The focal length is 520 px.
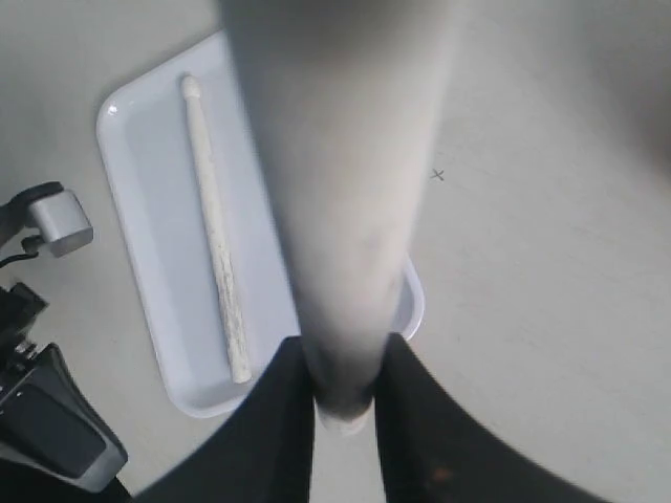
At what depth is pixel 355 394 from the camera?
0.11 meters

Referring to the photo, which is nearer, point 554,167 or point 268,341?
point 554,167

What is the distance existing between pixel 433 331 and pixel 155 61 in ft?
0.99

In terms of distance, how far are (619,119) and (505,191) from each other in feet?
0.25

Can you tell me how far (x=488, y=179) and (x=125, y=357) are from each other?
291 millimetres

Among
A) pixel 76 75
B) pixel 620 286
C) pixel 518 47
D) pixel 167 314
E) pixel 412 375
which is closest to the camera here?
pixel 412 375

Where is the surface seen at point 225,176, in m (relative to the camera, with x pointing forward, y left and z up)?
(0.384, 0.080, 0.041)

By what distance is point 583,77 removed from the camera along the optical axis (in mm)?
318

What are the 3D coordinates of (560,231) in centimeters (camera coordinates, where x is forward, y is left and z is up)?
(31.0, -13.5, 0.0)

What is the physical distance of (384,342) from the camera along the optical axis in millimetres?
107

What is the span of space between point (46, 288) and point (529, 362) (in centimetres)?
36.7

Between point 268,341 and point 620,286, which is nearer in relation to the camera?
point 620,286

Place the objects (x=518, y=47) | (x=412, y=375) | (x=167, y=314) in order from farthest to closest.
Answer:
1. (x=167, y=314)
2. (x=518, y=47)
3. (x=412, y=375)

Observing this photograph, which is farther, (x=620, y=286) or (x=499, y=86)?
(x=499, y=86)

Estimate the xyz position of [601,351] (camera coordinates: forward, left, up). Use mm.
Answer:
(295, -151, -68)

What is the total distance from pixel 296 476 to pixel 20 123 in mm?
475

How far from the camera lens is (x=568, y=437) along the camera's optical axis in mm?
294

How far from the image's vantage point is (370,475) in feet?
1.06

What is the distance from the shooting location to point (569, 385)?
0.30 metres

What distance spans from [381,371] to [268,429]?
0.03 meters

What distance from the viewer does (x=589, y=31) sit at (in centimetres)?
32.0

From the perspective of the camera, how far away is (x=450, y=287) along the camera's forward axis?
0.33 m

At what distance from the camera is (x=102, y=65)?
1.425 ft
